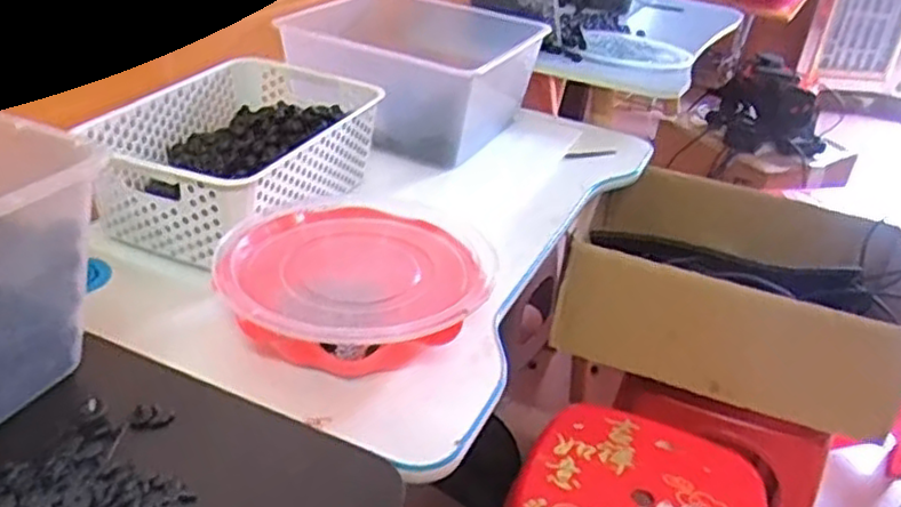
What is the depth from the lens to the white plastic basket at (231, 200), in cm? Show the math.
Opposite edges: (97, 219), (385, 93)
Actual size across the line of sight ~ 34.6 cm
Size in pixels = sqrt((385 - 97)**2 + (219 - 93)**2) = 314 px
Focal length ~ 780 px
Distance = focal length * actual size / size in pixels = 780 * 34.6 / 314 = 85.9 cm
